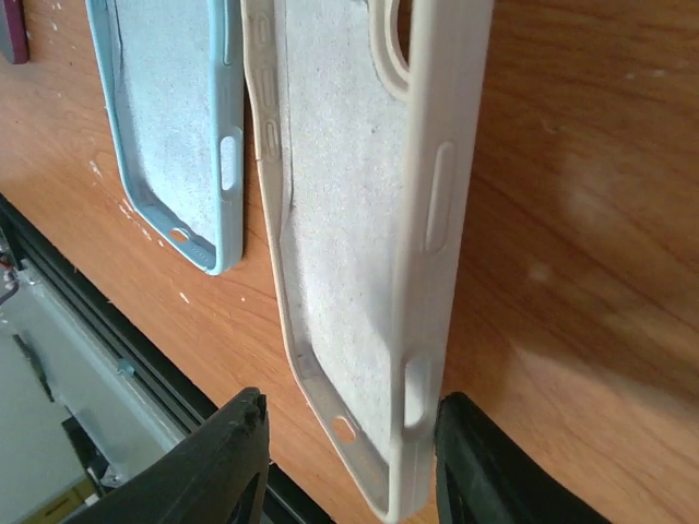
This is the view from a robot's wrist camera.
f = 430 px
Tell me how far into the scene pixel (631, 300) sits, measured from the camera. Use a full sentence. Answer: From the viewpoint of this photo, pixel (631, 300) is 8.2 centimetres away.
how far away is the empty blue case from the camera in this shot
Use a full sentence. Answer: The empty blue case appears at a camera distance of 16.2 centimetres.
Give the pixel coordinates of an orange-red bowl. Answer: I can't spot any orange-red bowl.
